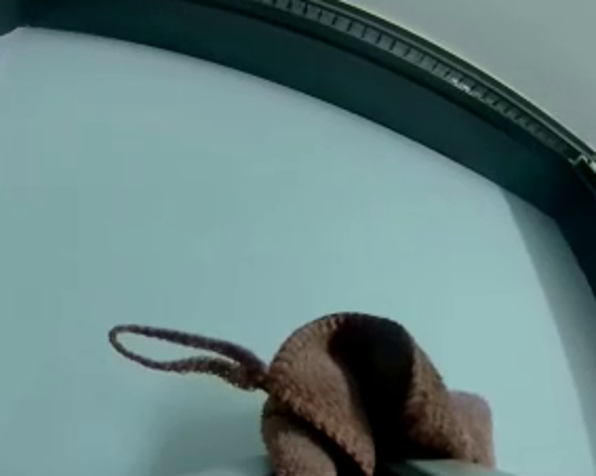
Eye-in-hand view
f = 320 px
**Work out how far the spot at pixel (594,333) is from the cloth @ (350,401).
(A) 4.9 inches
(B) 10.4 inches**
B

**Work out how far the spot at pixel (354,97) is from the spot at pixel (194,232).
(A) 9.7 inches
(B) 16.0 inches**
A

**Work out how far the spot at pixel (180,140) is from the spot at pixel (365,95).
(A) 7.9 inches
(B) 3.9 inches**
A

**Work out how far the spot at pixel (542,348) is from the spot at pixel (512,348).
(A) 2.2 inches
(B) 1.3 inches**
B

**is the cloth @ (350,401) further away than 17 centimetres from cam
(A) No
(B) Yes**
A

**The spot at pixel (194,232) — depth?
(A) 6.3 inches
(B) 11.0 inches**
A

